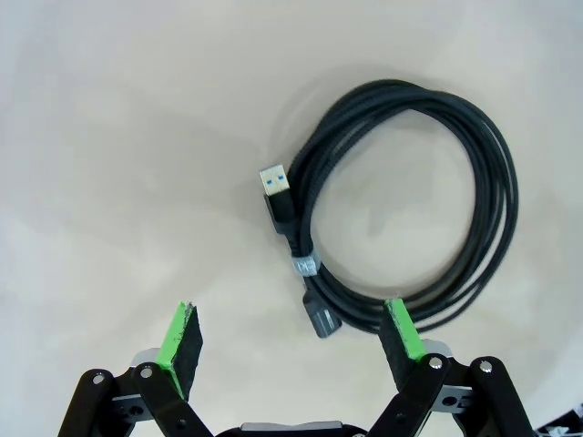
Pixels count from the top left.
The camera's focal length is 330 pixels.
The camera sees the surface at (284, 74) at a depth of 0.155 m.
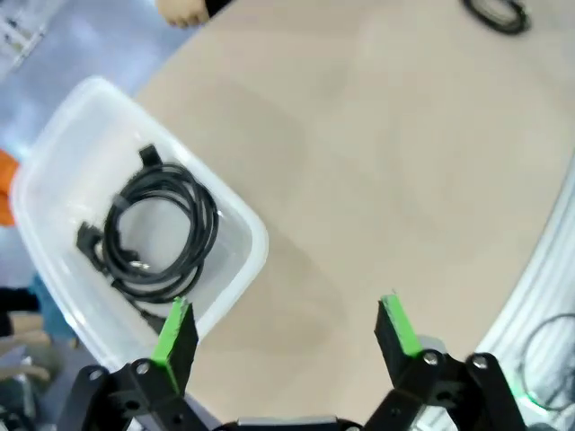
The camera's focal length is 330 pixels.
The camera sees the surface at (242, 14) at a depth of 0.461 m.
